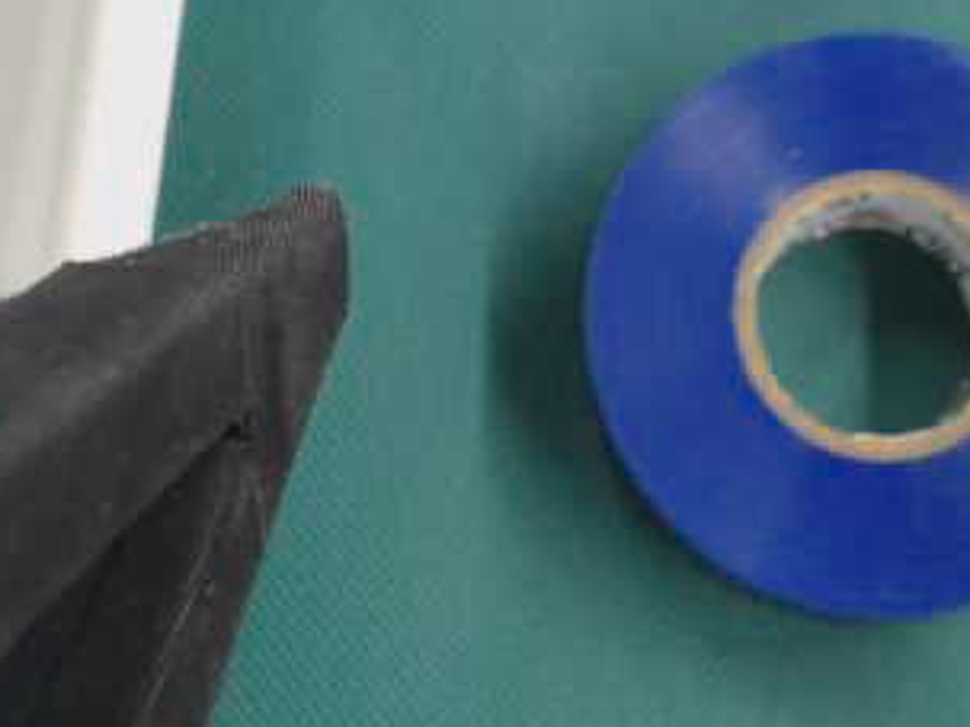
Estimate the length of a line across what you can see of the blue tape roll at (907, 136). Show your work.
Physical span ≈ 7.4 cm
Edge pixels: (830, 612), (877, 37)
Span in pixels = √((877 − 830)² + (612 − 37)²) = 577 px
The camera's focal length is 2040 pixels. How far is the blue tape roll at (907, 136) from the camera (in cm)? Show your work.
Depth = focal length × physical span ÷ span in pixels = 2040 × 7.4 ÷ 577 = 26.2 cm
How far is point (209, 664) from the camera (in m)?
0.138
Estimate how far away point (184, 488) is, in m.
0.141
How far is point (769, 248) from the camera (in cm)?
25.9
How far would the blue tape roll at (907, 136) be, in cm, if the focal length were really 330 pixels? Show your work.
Depth = focal length × physical span ÷ span in pixels = 330 × 7.4 ÷ 577 = 4.2 cm
